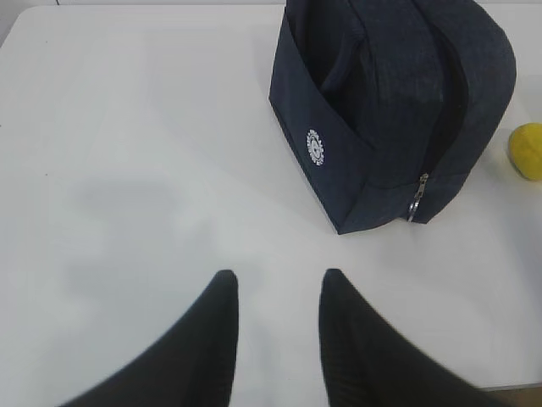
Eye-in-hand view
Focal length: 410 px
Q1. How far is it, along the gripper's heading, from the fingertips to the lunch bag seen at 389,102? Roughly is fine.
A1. 16 centimetres.

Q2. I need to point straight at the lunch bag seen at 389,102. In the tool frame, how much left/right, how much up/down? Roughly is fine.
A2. Right: 7 centimetres, then up: 3 centimetres.

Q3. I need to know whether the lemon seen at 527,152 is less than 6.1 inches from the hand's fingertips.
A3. no

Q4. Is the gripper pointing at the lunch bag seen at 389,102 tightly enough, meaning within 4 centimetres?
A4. no

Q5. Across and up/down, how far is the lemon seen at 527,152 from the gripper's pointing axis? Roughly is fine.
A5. Right: 24 centimetres, then down: 3 centimetres.

